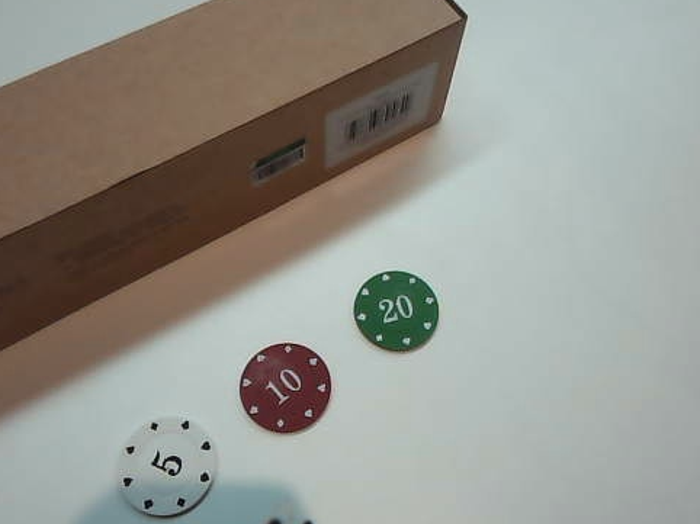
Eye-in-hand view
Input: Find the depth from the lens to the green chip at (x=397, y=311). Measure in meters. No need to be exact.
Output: Close to 0.30 meters.
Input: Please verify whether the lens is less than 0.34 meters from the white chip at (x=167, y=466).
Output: Yes.
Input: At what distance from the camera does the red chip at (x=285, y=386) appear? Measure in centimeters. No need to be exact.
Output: About 28 centimeters from the camera.
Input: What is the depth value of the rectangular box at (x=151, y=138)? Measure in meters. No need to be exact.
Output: Around 0.25 meters.
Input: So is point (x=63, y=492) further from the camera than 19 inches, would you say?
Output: No.
